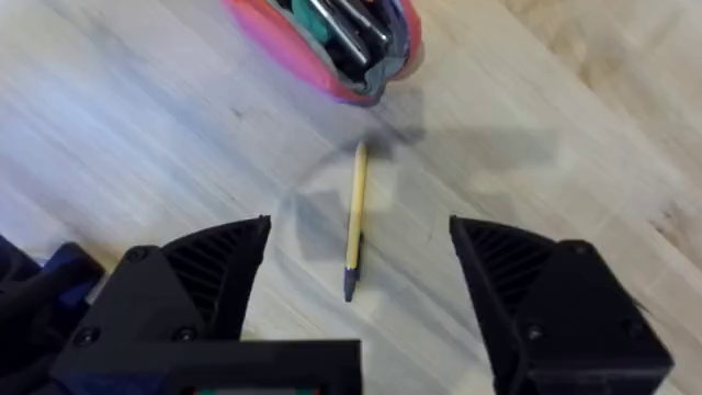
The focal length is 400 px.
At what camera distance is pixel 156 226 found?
0.374m

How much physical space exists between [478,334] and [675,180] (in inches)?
8.55

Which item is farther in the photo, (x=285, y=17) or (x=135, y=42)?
(x=135, y=42)

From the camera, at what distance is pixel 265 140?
356 mm

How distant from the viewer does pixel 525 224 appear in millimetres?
358

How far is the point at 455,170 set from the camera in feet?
1.155

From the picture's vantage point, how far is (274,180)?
1.186 ft

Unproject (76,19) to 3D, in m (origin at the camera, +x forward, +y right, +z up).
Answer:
(0.346, -0.241, 0.149)

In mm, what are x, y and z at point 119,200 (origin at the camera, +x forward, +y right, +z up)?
(372, -219, -8)

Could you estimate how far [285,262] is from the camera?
374mm

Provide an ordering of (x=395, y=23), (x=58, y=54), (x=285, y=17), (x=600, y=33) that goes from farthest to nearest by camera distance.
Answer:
(x=58, y=54) > (x=600, y=33) > (x=395, y=23) > (x=285, y=17)

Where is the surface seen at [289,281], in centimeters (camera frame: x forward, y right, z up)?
(37.7, -6.3, -8.4)

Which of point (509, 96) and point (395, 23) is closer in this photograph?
point (395, 23)

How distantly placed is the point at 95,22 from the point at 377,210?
294mm

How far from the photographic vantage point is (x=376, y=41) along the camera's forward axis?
0.301m

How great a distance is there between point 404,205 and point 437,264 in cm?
6.3

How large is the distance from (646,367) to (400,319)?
290 millimetres

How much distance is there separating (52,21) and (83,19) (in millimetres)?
29

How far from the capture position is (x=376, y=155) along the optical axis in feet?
1.158

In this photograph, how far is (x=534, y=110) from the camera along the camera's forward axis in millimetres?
340

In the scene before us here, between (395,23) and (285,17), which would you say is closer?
(285,17)

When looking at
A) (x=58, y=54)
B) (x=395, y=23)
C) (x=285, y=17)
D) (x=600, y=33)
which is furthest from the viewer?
(x=58, y=54)

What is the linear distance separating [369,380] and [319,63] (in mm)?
298
